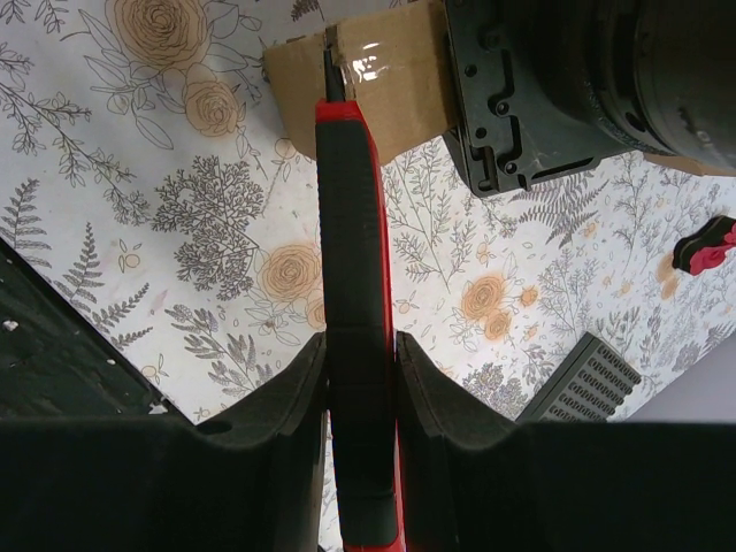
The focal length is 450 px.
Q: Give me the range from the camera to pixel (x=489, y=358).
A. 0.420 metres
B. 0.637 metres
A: A. 0.420 metres
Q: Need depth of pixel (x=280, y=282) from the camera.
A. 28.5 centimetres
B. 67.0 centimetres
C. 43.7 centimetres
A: A. 28.5 centimetres
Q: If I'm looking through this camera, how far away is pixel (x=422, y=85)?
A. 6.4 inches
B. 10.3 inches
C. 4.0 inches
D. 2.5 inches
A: A. 6.4 inches
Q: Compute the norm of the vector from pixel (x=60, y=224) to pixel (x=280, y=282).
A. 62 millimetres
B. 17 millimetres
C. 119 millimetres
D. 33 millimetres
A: C. 119 millimetres
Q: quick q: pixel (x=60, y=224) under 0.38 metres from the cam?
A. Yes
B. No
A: A. Yes
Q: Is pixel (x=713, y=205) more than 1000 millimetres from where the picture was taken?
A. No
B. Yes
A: A. No
